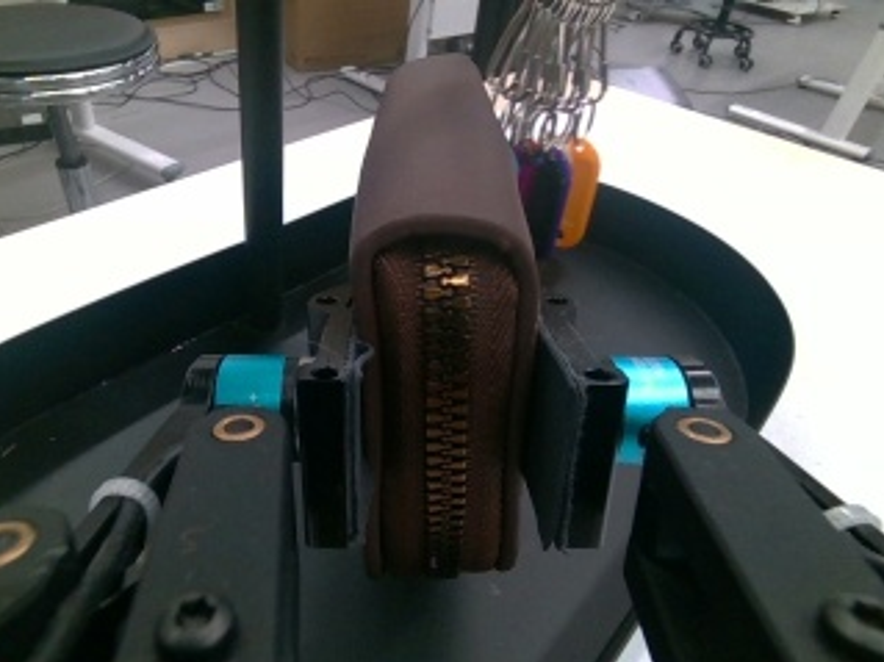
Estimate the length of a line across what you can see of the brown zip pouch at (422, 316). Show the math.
Actual size ≈ 2.6 cm
Endpoints: (355, 321), (535, 310)
Size in pixels = √((535 − 355)² + (321 − 310)²) = 180 px
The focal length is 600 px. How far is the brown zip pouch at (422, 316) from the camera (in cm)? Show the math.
Distance = focal length × actual size ÷ size in pixels = 600 × 2.6 ÷ 180 = 8.7 cm
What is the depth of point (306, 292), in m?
0.23
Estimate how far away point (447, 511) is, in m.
0.10
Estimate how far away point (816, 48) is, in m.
3.26
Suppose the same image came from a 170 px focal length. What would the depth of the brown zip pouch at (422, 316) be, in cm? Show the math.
Distance = focal length × actual size ÷ size in pixels = 170 × 2.6 ÷ 180 = 2.5 cm
